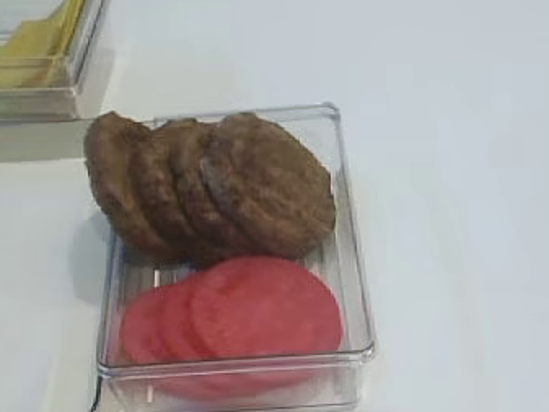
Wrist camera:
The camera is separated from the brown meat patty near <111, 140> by 435 millimeters.
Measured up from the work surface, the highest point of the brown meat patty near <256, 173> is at 69 millimeters.
